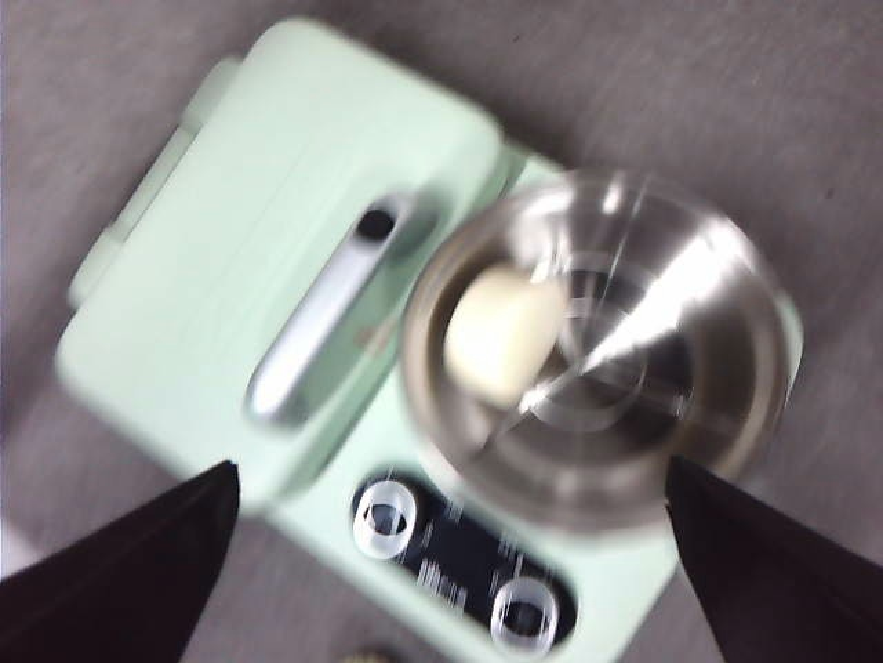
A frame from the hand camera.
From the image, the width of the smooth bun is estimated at five centimetres.
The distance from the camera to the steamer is twenty-six centimetres.
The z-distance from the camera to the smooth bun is twenty-six centimetres.
